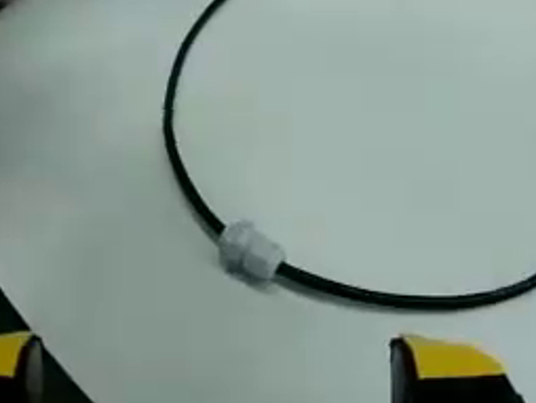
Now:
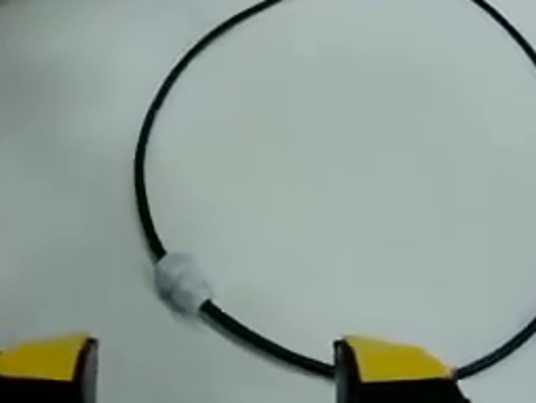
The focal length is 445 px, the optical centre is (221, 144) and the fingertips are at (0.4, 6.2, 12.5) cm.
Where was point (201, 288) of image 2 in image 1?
[272, 251]
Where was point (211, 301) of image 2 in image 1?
[286, 262]
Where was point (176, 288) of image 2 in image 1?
[246, 256]
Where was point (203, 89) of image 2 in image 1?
[215, 62]
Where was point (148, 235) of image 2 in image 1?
[201, 213]
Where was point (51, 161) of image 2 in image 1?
[76, 167]
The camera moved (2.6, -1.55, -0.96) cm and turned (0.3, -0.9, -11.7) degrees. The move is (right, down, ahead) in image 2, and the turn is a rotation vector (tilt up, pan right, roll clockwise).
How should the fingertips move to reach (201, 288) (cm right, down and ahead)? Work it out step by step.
Same point in image 1: (272, 251)
Lens distortion: small
With the camera's turn undone = (272, 251) rotated by (-0.3, 0.9, 11.7) degrees = (256, 262)
Disparity in x = 256 − 201 = 55 px
Pixels from centre = 256 − 221 = 35 px
Depth = (focal length × move right − pixels from centre × move ahead) / disparity = (445 × 2.6 − 35 × (-0.96)) / 55 = (1157 − (-33.6)) / 55 = 1190.6 / 55 = 21.6 cm
Right of the camera ≈ -1.0 cm
Down from the camera ≈ 7.2 cm
Offset = (right, down, depth) − fingertips = (-1.0, 7.2, 21.6) − (0.4, 6.2, 12.5) = (-1.4, 1.0, 9.1) cm
Would closing now pinch that exact spot? no
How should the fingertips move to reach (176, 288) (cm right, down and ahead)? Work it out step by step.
Same point in image 1: (246, 256)
Lens distortion: small
With the camera's turn undone = (246, 256) rotated by (-0.3, 0.9, 11.7) degrees = (229, 262)
Disparity in x = 229 − 176 = 53 px
Pixels from centre = 229 − 221 = 8 px
Depth = (focal length × move right − pixels from centre × move ahead) / disparity = (445 × 2.6 − 8 × (-0.96)) / 53 = (1157 − (-7.68)) / 53 = 1164.68 / 53 = 22.0 cm
Right of the camera ≈ -2.4 cm
Down from the camera ≈ 7.4 cm
Offset = (right, down, depth) − fingertips = (-2.4, 7.4, 22.0) − (0.4, 6.2, 12.5) = (-2.8, 1.2, 9.5) cm
Would closing now pinch that exact spot? no
